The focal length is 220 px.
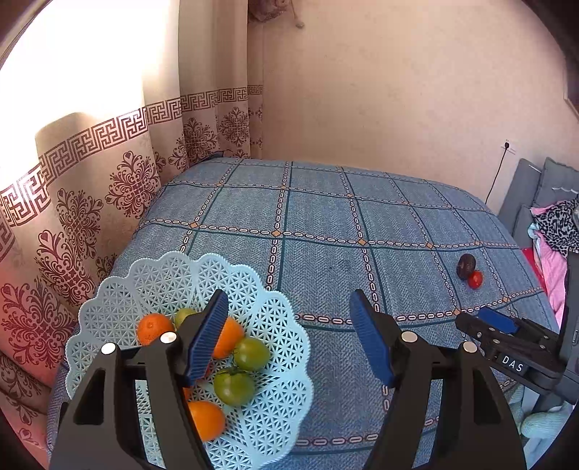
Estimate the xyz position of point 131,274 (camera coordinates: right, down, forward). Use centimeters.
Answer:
(-15.8, 3.8, 18.5)

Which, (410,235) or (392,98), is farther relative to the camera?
(392,98)

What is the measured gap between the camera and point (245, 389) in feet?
0.46

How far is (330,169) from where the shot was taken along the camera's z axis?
521 millimetres

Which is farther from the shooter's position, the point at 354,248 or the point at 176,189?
the point at 176,189

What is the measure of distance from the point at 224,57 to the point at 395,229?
694 millimetres

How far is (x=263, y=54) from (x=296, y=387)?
1.20 meters

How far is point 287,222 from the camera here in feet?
1.11

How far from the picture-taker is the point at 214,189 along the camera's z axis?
402 millimetres

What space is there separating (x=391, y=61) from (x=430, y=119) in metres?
0.37

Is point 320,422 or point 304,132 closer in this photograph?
point 320,422

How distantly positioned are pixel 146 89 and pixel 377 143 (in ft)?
3.48

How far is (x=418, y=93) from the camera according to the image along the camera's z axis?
81.3 cm

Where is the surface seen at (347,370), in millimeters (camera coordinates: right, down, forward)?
(58, 129, 182)

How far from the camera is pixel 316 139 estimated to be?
106.7 cm

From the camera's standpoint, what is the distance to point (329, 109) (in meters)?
0.96

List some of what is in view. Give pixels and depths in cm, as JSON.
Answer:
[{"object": "patterned curtain", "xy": [118, 174], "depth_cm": 30.5}, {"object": "pale blue lattice basket", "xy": [275, 391], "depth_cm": 14.6}]

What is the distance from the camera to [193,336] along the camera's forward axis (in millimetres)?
76
